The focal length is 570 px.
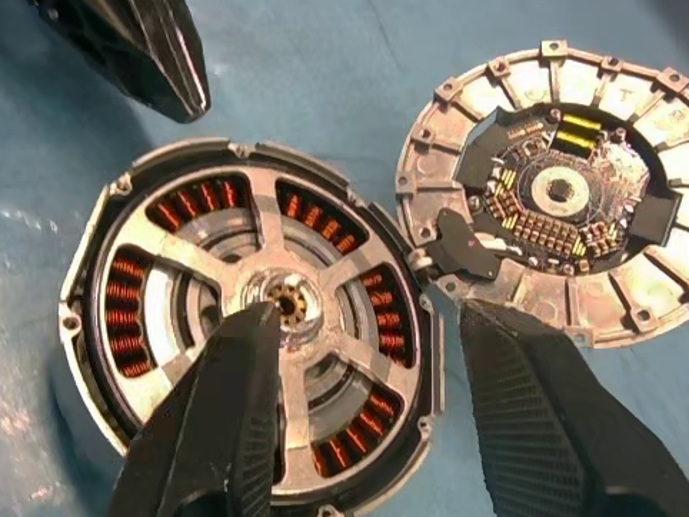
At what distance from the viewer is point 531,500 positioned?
74 millimetres

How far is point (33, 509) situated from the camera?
0.114 metres

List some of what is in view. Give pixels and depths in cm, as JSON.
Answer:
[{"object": "spoked rotor", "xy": [330, 267], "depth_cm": 14.8}]

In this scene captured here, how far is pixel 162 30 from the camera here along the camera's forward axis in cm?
14.0

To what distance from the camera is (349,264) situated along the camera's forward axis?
0.151 meters

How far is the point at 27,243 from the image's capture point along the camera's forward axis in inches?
5.43

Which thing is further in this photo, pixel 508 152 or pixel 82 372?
pixel 508 152

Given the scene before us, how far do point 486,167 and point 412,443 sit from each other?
3.27 inches

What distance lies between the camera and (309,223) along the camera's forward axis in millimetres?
151

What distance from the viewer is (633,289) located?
0.155 metres

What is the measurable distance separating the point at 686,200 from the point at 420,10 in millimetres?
171

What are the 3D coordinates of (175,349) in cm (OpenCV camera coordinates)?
(-3.7, 2.0, 12.1)

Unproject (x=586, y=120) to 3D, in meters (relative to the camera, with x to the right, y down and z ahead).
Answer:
(0.072, -0.041, 0.171)

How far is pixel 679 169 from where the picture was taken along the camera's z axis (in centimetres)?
16.0

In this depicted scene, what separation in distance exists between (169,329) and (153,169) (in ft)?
0.124

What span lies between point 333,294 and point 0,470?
85mm

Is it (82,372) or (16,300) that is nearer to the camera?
(82,372)

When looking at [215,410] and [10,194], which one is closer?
[215,410]
